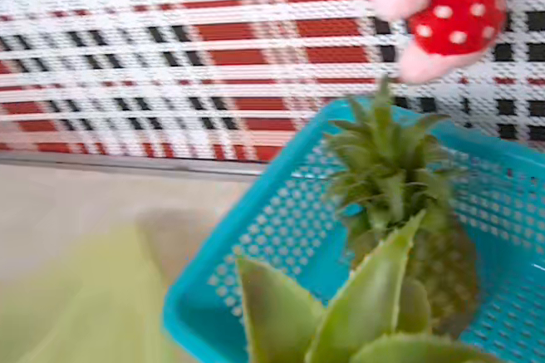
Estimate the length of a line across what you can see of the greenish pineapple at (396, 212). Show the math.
Physical size ≈ 7.8 cm
Edge pixels: (347, 225), (452, 199)
Size in the image = √((452 - 347)² + (225 - 199)²) = 108 px
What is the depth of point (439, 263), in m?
0.411
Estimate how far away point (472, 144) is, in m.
0.486
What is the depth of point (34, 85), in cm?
72.9
